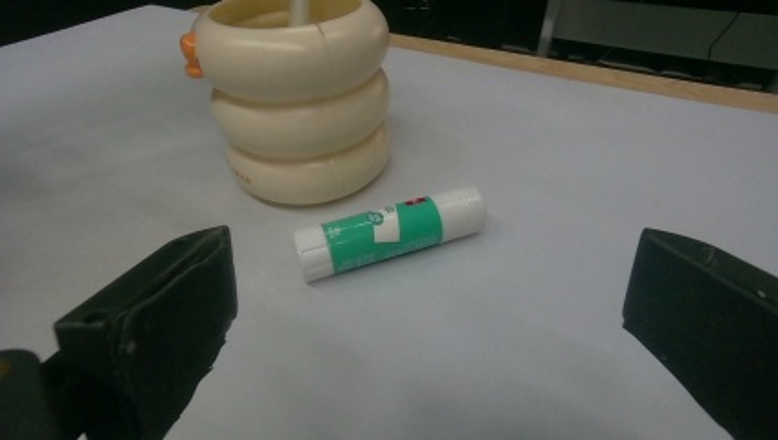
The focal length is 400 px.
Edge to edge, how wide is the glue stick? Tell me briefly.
24 mm
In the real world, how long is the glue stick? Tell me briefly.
My estimate is 95 mm.
